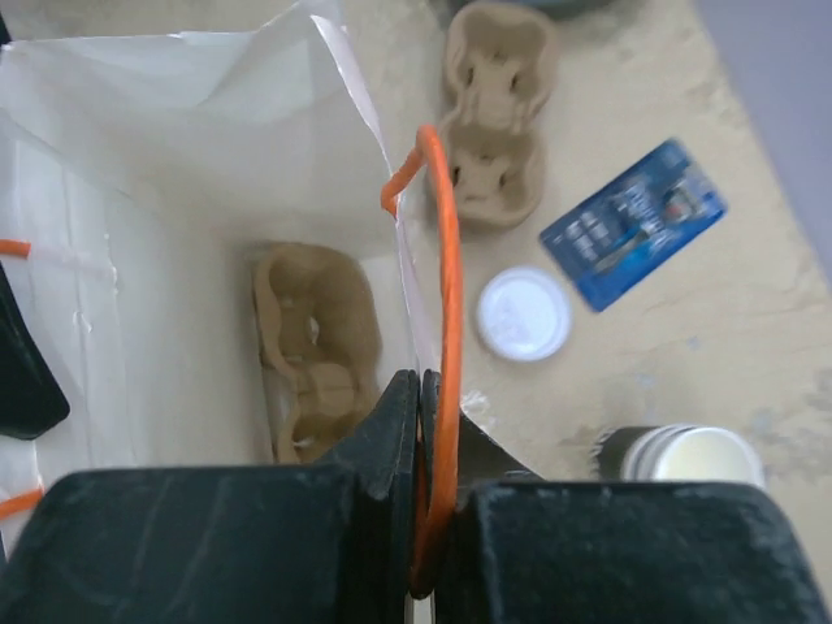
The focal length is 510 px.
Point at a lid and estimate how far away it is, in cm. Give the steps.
Position in the image: (524, 315)
Edges: (477, 313), (570, 313)
Size in pixels = 570 - 477 = 93 px
Actual size ≈ 9.4 cm
Depth = focal length · actual size / size in pixels = 510 · 9.4 / 93 = 51.5 cm
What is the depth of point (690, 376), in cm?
53.5
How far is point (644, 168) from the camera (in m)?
0.551
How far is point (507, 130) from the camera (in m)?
0.473
